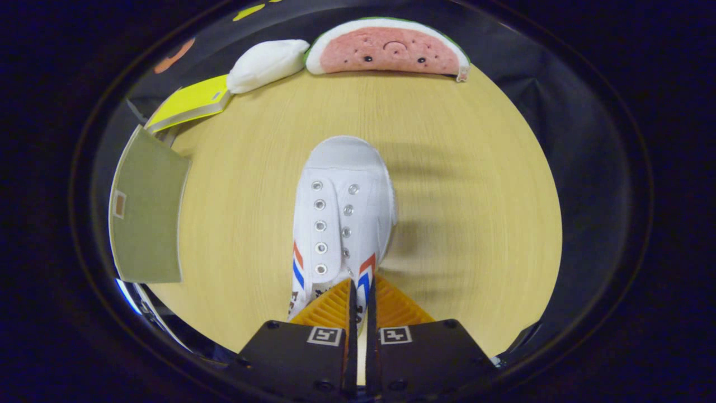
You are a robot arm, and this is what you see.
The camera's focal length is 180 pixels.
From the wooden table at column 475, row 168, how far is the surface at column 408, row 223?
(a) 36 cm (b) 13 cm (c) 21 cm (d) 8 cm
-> (b)
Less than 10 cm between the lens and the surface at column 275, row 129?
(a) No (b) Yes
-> (a)
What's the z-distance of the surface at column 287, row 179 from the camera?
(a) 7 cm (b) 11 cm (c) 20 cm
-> (c)
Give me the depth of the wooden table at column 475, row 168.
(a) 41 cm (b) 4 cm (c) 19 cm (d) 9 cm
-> (c)
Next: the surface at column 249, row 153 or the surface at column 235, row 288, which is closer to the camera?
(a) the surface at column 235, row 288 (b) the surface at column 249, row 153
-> (a)
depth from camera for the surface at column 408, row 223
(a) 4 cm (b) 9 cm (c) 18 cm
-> (c)
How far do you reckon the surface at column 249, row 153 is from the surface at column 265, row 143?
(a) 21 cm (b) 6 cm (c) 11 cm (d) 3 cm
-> (d)
